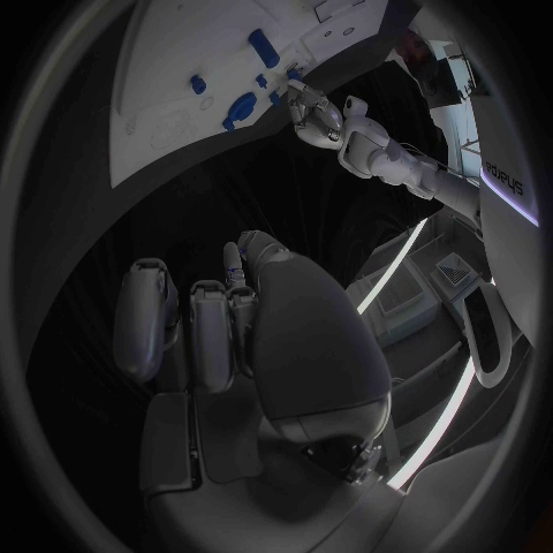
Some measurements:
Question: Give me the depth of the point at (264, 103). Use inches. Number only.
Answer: 11.5

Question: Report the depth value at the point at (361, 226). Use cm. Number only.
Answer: 108.8

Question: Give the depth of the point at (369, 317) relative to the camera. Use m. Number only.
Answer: 2.058

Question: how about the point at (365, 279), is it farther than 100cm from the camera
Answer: Yes

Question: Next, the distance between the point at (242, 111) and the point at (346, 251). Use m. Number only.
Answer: 1.142

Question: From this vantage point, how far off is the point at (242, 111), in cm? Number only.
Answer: 23.5

